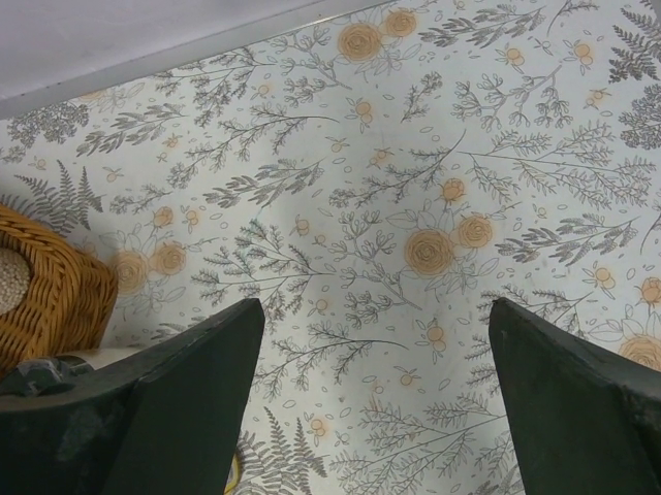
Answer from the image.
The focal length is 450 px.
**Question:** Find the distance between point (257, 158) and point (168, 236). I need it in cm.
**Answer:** 10.3 cm.

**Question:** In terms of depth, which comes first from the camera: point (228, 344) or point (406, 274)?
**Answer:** Point (228, 344).

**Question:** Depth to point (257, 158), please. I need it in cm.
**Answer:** 40.3 cm.

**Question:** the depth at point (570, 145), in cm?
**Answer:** 35.0 cm.

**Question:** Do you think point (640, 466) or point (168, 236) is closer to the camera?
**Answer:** Point (640, 466).

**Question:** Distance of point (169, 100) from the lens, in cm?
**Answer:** 43.1 cm.

